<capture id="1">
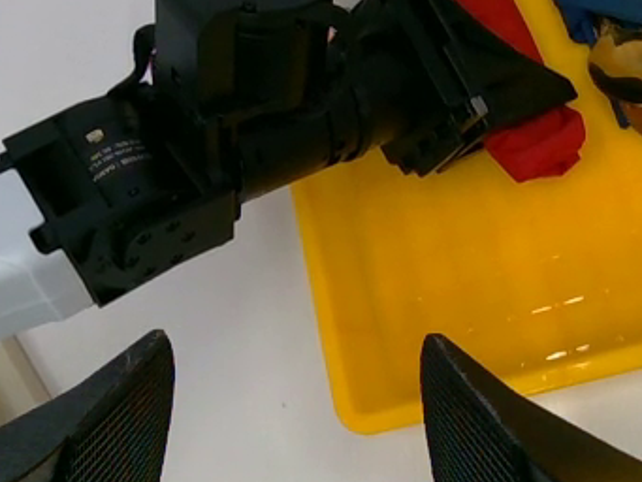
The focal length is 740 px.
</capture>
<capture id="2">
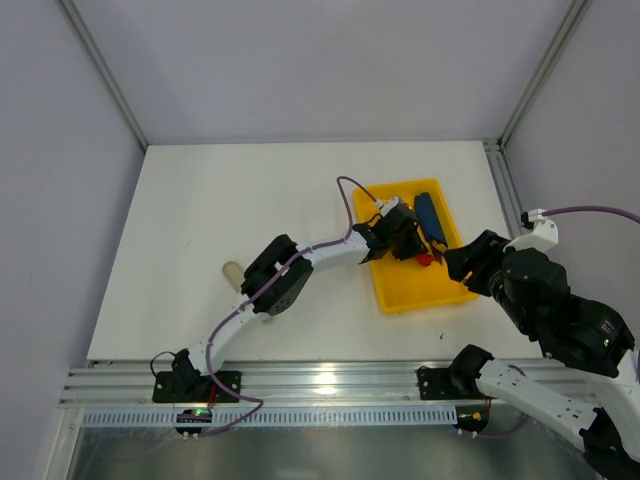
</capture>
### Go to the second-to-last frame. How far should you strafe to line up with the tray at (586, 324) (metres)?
0.158 metres to the right

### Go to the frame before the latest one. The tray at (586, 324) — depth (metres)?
0.410 metres

